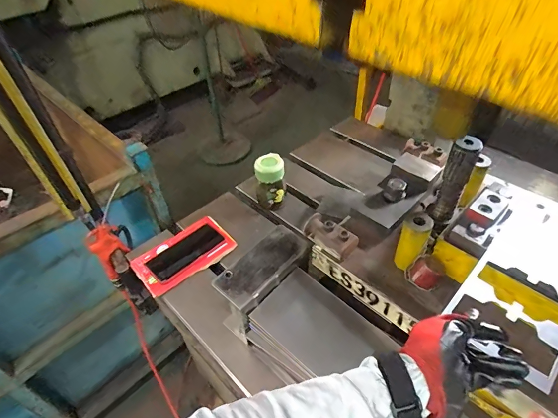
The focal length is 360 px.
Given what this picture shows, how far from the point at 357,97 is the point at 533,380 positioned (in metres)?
1.094

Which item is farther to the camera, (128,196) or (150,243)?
(128,196)

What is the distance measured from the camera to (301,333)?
604 mm

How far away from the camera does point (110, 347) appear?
4.543ft

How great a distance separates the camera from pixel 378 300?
1.818 ft

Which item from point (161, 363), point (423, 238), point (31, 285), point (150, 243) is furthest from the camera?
point (161, 363)

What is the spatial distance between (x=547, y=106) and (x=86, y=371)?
5.303 ft

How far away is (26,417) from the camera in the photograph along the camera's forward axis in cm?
114.1

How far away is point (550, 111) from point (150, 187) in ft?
3.436

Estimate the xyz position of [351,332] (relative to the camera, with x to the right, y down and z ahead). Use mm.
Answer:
(125, 213, 609)

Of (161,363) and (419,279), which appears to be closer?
(419,279)

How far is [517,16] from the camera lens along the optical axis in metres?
0.145

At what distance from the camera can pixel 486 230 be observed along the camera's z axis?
0.504m

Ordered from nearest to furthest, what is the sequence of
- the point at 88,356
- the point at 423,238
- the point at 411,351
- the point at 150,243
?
1. the point at 411,351
2. the point at 423,238
3. the point at 150,243
4. the point at 88,356

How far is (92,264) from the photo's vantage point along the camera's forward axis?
112.8cm

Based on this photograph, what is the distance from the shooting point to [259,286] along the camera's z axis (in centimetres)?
56.5

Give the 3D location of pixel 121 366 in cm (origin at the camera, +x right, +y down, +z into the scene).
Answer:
(-62.2, 62.7, 144.6)

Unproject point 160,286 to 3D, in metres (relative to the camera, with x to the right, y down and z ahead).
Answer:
(-0.237, 0.155, 0.729)

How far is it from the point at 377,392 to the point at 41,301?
41.49 inches

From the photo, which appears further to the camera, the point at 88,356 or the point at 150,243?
the point at 88,356

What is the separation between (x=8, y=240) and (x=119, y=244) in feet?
0.899

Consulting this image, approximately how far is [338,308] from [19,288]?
86.4 centimetres

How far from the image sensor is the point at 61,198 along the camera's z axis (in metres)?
0.715
